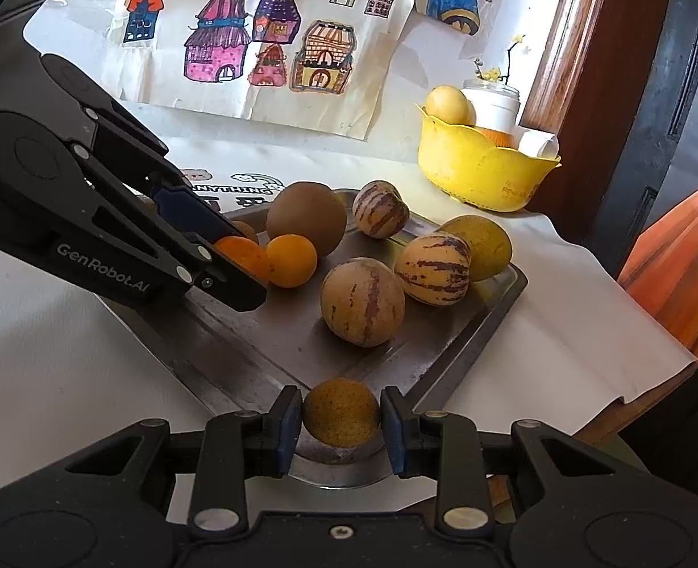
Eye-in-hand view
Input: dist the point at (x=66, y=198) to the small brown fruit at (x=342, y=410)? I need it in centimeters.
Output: 10.6
